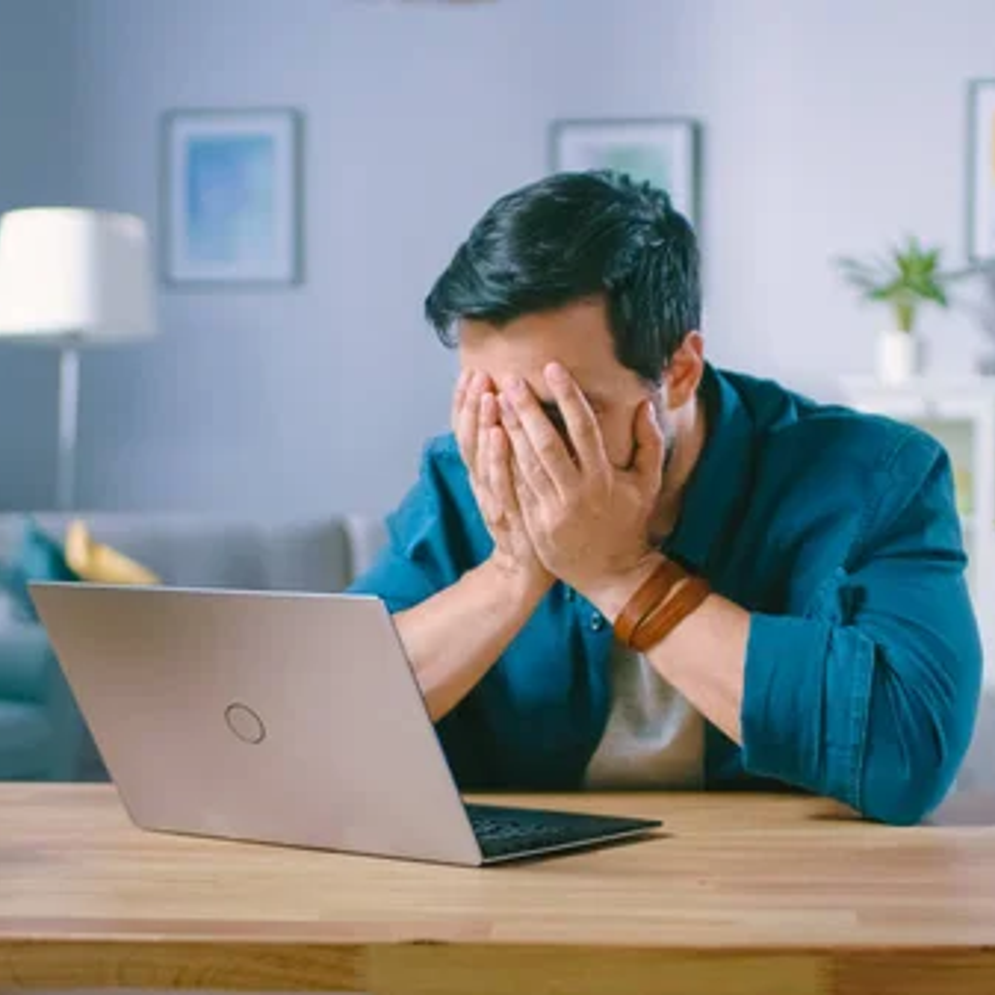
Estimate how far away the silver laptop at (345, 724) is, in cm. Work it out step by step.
Opposite edges: (103, 759), (661, 822)
Actual span ≈ 34.1 cm
Span in the image = √((661 - 103)² + (822 - 759)²) = 562 px
Focal length ≈ 1980 px
Distance from the camera = focal length × actual span / span in the image = 1980 × 34.1 / 562 = 120.1 cm
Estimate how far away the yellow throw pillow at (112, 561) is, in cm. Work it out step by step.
Opposite edges: (69, 522), (157, 584)
Actual span ≈ 22.5 cm
Span in the image = √((157 - 69)² + (584 - 522)²) = 108 px
Distance from the camera = focal length × actual span / span in the image = 1980 × 22.5 / 108 = 412.5 cm
